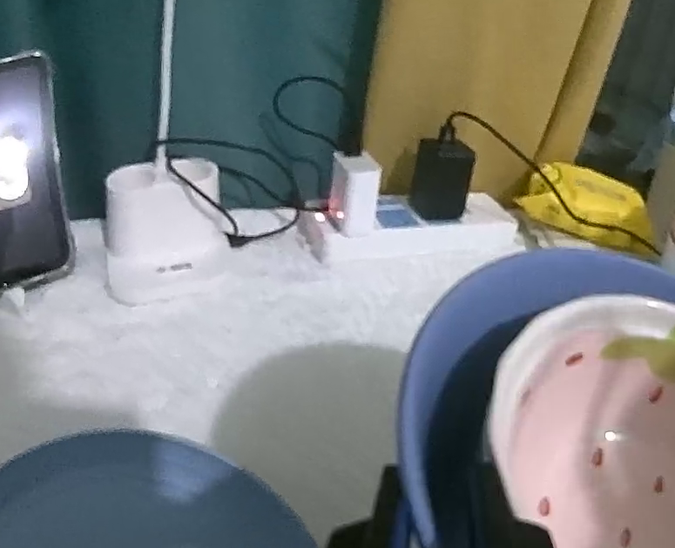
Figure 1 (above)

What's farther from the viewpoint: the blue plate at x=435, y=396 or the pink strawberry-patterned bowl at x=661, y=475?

pink strawberry-patterned bowl

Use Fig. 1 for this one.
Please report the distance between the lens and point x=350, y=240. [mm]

432

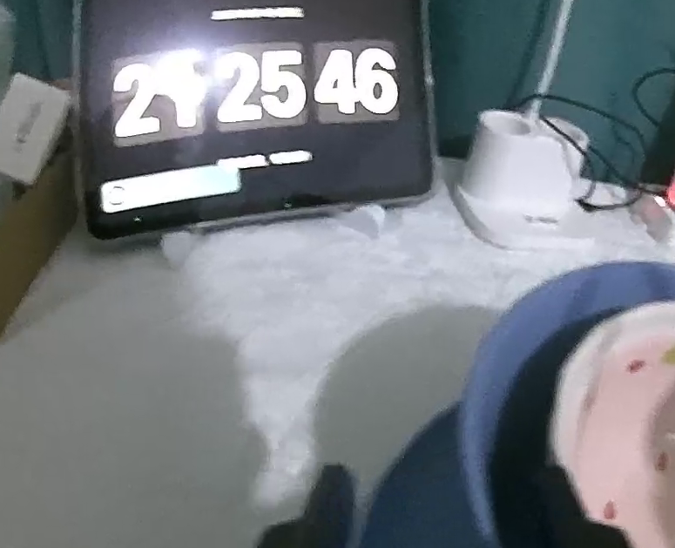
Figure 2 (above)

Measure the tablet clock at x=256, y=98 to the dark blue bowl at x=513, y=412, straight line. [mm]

274

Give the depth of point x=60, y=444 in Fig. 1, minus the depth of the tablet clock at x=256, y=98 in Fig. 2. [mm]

-126

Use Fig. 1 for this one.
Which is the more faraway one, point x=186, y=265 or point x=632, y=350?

point x=186, y=265

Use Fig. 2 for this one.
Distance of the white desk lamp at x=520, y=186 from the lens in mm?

382

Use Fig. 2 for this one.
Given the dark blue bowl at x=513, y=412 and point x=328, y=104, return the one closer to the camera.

dark blue bowl at x=513, y=412

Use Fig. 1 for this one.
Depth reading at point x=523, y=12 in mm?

402

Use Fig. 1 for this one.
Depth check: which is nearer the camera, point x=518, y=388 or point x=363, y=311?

point x=518, y=388

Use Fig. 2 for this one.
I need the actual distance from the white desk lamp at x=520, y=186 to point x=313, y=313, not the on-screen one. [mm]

192

